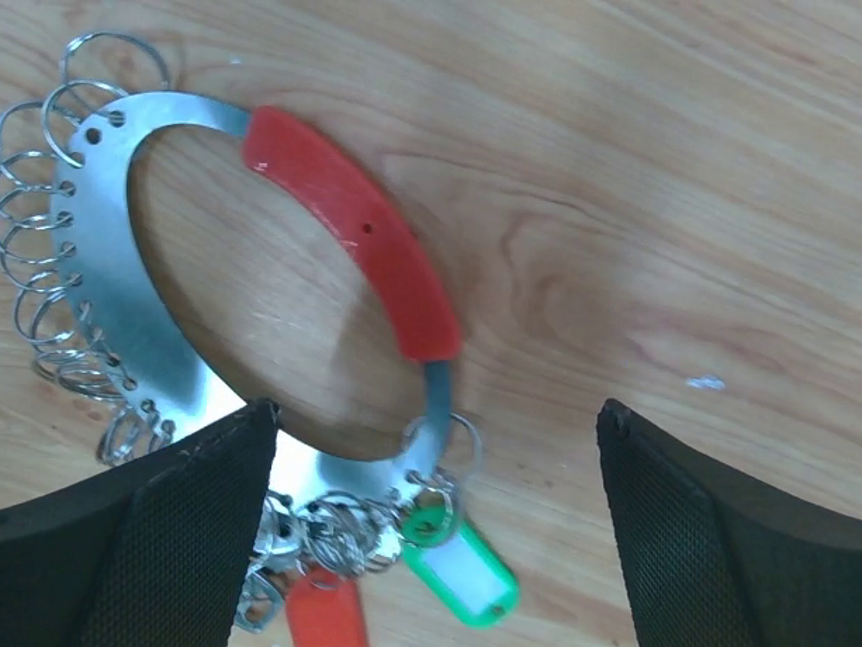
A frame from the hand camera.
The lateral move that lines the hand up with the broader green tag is 0.6 centimetres right.
